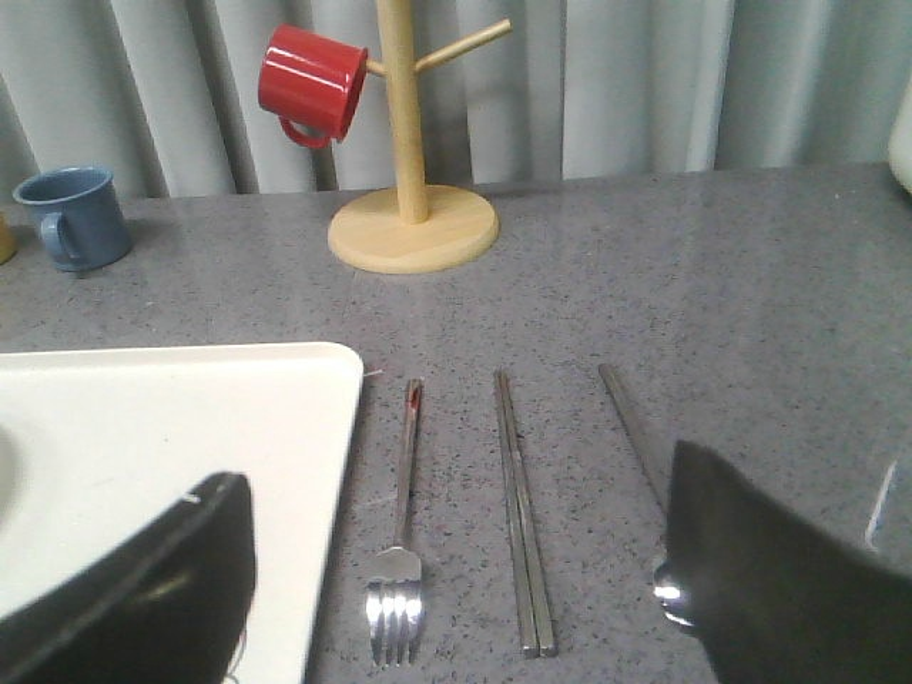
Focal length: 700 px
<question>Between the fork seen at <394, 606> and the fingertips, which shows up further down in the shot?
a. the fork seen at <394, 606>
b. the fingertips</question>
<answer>a. the fork seen at <394, 606></answer>
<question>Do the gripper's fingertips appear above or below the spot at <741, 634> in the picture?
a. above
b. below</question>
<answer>a. above</answer>
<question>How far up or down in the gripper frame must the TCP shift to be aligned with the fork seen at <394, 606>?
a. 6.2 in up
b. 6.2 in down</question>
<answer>b. 6.2 in down</answer>
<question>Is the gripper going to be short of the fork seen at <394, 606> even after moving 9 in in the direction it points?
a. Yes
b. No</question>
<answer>b. No</answer>
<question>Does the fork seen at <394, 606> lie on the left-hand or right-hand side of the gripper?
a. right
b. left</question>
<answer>b. left</answer>
